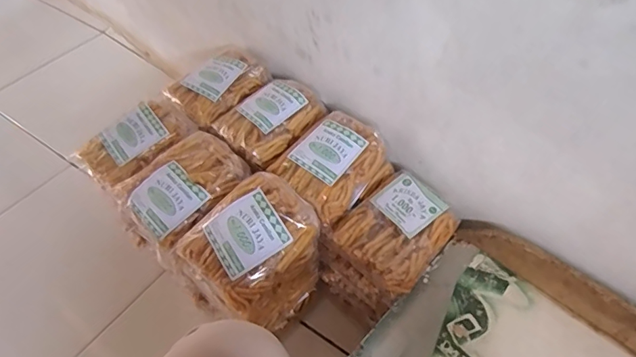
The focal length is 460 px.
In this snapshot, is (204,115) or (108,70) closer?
(204,115)

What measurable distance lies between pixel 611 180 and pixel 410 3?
0.321m

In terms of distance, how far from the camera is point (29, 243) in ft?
3.569

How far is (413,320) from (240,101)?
48.8cm

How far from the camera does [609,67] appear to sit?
46.7 cm

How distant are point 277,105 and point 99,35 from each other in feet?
2.787

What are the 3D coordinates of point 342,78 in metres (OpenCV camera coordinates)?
(0.042, -0.172, 0.789)

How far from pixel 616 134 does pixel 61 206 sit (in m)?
1.117

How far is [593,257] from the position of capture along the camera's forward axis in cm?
62.7

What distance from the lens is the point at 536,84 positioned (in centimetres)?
53.2

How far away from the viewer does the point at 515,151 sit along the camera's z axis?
606 millimetres

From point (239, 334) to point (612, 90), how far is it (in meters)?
0.445

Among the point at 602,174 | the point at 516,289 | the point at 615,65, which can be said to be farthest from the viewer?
the point at 516,289

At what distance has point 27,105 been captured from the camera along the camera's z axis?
1.339 meters

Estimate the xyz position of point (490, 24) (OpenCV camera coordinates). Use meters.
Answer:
(0.198, -0.177, 0.530)

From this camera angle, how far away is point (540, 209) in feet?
2.083

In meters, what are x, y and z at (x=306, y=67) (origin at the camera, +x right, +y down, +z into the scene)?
(-0.022, -0.203, 0.841)

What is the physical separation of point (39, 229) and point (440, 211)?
0.914 meters

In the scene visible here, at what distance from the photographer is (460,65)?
0.593 m

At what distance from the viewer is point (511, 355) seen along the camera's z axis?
2.043 feet

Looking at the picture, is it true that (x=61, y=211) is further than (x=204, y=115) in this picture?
Yes

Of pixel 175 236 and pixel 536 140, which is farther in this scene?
pixel 175 236

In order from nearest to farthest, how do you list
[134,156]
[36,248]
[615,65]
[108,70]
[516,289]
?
[615,65], [516,289], [134,156], [36,248], [108,70]
